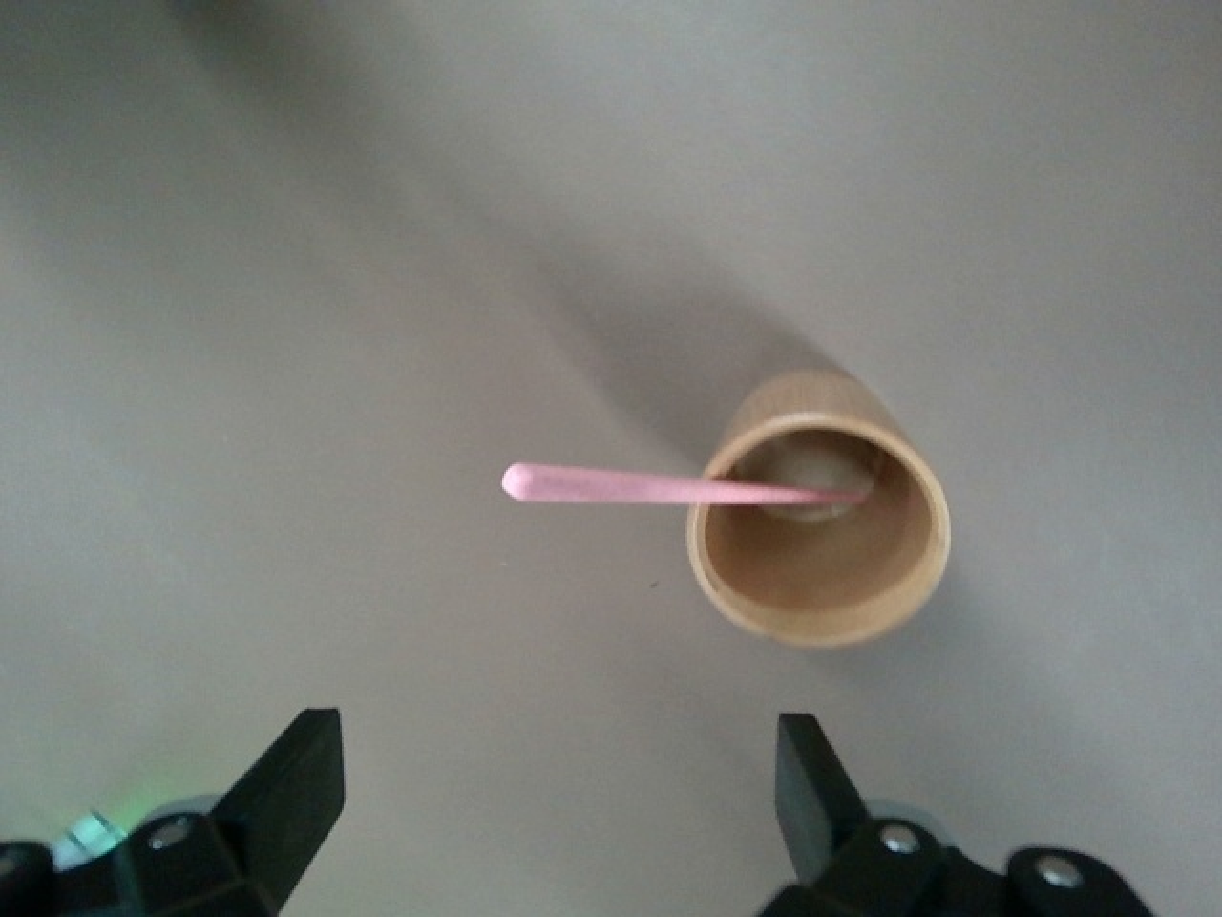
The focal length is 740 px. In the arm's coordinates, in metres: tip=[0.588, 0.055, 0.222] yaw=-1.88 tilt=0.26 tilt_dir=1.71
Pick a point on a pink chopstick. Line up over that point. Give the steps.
Pink chopstick: pixel (631, 484)
Going straight down, the gripper lands at: (690, 486)
Error right in the picture ≈ 0.005 m, after correcting for the viewing angle (in raw pixels, the point is left of the landing spot)
Error up in the picture ≈ 0.045 m
Picture right, in the arm's axes = (cos(yaw), sin(yaw)) = (cos(-1.88), sin(-1.88)) = (-0.304, -0.953)
Picture up, in the arm's axes = (-sin(yaw), cos(yaw)) = (0.953, -0.304)
Move = error right · picture right + error up · picture up = 0.005 · (-0.304, -0.953) + 0.045 · (0.953, -0.304) = (0.041, -0.018) m
Goal = tip + move = (0.588, 0.055) + (0.041, -0.018) = (0.629, 0.037) m
Distance to move = √(0.041² + (-0.018)²) = 0.045 m
Lined up before the move (within 0.02 m)? 0.045 ≥ 0.02, so no
